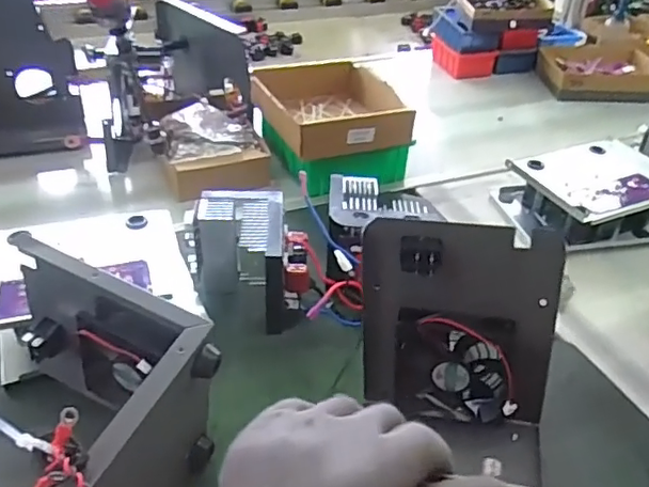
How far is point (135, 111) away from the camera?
0.96m

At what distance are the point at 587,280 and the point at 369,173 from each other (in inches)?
12.71

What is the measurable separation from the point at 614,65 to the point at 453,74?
327 millimetres

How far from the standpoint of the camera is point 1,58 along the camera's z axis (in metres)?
0.92

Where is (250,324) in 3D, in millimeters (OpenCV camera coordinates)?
(-78, 85, 639)

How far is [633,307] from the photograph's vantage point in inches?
27.02

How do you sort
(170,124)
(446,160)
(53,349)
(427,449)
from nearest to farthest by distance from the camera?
1. (427,449)
2. (53,349)
3. (170,124)
4. (446,160)

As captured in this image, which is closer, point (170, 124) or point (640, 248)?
point (640, 248)

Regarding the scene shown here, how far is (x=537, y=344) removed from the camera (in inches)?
18.47

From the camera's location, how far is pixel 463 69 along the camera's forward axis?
1262mm

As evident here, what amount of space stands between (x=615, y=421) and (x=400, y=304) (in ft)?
0.80

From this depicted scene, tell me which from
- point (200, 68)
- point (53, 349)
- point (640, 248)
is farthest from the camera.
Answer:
point (200, 68)

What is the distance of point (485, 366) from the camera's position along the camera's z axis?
498mm

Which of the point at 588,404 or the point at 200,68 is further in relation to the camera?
the point at 200,68

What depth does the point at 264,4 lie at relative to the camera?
67.45 inches

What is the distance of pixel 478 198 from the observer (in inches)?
34.07

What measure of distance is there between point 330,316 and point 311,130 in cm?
27.1

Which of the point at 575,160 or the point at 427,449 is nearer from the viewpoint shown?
the point at 427,449

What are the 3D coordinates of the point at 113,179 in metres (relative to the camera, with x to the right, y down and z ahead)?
(-0.318, -0.096, 0.912)

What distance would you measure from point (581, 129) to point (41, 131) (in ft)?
3.25

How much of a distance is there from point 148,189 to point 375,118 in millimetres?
385

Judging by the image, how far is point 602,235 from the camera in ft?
2.56

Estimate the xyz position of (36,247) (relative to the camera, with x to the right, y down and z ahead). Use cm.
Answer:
(-22.5, 0.3, 47.3)
